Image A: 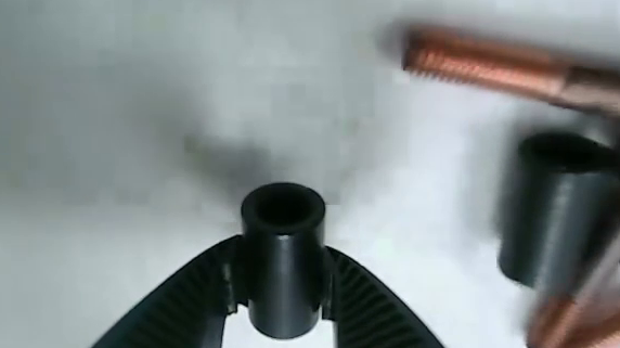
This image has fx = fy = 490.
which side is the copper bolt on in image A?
Right.
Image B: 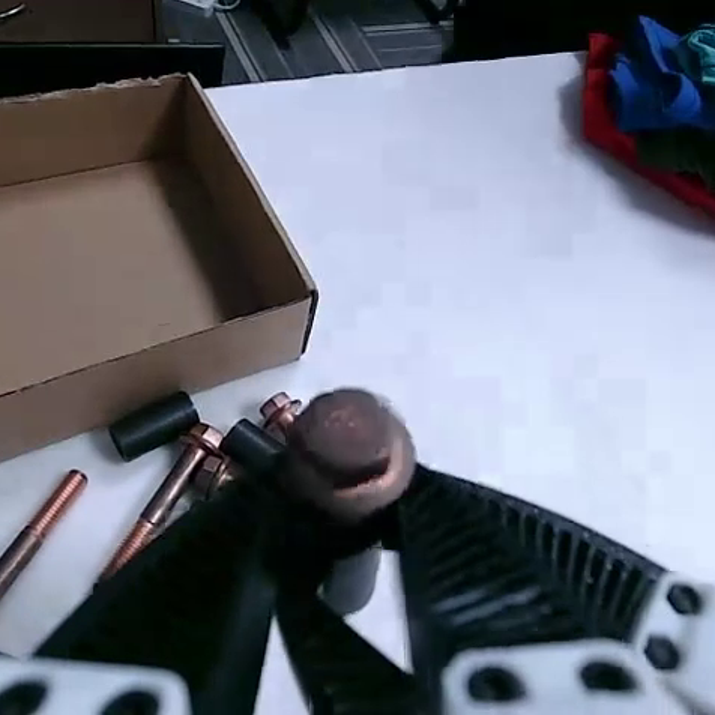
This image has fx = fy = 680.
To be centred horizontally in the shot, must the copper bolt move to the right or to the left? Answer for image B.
Right.
